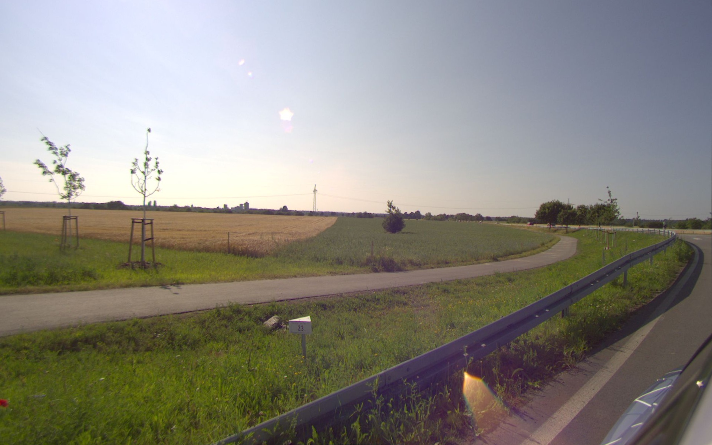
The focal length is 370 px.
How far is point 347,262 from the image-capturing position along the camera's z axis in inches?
681

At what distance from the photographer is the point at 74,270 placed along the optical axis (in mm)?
10232

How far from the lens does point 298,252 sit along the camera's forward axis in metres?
19.6

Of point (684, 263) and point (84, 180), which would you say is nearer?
point (684, 263)

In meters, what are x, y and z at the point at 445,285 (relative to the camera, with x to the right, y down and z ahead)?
(3.07, 2.10, 11.98)

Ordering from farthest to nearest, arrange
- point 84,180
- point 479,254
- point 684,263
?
point 479,254, point 84,180, point 684,263

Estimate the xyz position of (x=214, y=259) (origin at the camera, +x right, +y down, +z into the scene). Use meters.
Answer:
(-6.26, 1.82, 16.81)

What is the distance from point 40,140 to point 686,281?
27146mm

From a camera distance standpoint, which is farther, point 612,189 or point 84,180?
point 612,189

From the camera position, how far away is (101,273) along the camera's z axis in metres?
10.6

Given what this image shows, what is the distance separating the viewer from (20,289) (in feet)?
27.9

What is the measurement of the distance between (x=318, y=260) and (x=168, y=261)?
21.2 ft

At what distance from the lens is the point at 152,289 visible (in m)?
9.26

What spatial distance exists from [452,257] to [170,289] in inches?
678

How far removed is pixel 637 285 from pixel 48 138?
2593 cm

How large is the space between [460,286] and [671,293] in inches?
228

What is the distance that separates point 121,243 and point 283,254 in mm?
12700

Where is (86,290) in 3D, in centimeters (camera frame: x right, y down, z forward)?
(-648, 170, 902)

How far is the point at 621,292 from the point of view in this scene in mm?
7428

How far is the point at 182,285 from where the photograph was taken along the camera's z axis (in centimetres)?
989

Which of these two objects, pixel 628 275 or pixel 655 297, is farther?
pixel 628 275

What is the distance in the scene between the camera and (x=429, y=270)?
17150mm

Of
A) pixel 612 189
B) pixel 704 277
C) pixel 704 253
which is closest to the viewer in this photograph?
pixel 704 277
